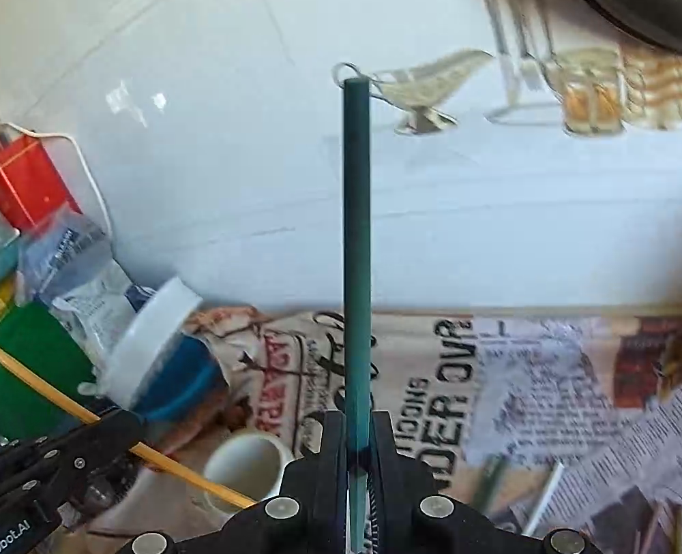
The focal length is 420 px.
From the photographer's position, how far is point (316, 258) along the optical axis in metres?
0.48

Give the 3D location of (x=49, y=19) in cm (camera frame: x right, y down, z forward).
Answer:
(-34.9, -32.5, 34.6)

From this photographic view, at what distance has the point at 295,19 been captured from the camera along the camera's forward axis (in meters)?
0.31

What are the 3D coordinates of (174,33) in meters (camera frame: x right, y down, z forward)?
(-0.161, -0.241, 0.339)

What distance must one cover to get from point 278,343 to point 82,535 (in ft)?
1.28

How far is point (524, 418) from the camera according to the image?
0.36 metres

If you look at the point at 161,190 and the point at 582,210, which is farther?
the point at 161,190

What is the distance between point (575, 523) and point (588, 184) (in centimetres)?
28.9

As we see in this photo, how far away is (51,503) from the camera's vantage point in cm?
10.7

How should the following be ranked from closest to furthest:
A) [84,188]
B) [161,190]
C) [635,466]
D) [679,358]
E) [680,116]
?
[680,116], [635,466], [679,358], [161,190], [84,188]

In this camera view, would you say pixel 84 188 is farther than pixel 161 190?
Yes

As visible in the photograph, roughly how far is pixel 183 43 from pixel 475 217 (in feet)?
1.07

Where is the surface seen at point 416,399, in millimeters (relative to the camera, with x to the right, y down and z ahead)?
(80, 130, 430)

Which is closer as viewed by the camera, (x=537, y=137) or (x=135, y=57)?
(x=537, y=137)

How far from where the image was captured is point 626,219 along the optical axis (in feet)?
1.04

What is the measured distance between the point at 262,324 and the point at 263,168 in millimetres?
203

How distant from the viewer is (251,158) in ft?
1.36

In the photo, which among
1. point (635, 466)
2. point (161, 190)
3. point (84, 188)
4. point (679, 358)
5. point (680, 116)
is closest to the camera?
point (680, 116)

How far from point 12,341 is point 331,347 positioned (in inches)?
16.94

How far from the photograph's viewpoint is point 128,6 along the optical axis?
324mm

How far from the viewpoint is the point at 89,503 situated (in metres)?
0.40

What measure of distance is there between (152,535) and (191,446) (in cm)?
47.6

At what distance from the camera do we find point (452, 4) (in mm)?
262
